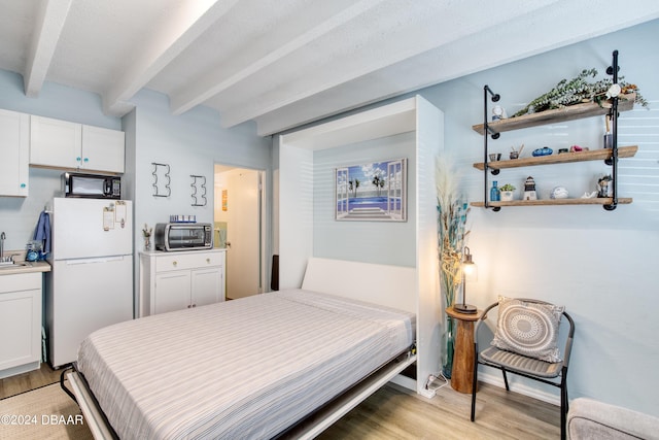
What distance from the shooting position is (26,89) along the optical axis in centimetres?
288

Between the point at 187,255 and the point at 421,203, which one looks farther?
the point at 187,255

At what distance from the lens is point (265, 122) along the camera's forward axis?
167 inches

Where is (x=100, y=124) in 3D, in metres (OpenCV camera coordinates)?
(-2.52, -1.05, 3.40)

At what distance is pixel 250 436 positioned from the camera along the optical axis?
132 cm

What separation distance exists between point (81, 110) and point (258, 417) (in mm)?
3623

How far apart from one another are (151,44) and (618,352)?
388cm

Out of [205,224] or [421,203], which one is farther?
[205,224]

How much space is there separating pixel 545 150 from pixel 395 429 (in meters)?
2.15

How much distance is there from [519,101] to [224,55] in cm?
239

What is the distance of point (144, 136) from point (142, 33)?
4.15 ft

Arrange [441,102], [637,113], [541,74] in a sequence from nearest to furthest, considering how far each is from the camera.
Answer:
[637,113] → [541,74] → [441,102]

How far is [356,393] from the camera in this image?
1.93 meters

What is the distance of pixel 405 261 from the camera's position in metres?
3.06

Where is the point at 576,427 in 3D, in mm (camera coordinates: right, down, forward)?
(852, 715, 1070)

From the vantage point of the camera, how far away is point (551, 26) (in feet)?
6.83

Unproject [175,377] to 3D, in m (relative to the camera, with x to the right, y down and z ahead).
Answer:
(-0.72, 0.74, 1.45)

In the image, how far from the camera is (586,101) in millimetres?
1992

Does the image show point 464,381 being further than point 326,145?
No

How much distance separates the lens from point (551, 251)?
230 cm

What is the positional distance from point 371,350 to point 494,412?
39.7 inches

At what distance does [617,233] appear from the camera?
2.05 m

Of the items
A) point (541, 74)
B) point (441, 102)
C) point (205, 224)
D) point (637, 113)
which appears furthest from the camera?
point (205, 224)
